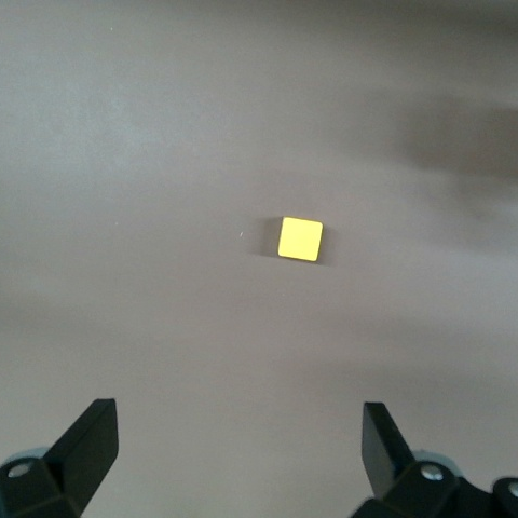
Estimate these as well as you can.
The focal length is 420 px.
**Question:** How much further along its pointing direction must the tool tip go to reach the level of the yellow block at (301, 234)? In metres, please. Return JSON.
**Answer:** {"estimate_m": 0.375}

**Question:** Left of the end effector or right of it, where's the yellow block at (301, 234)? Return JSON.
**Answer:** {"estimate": "right"}

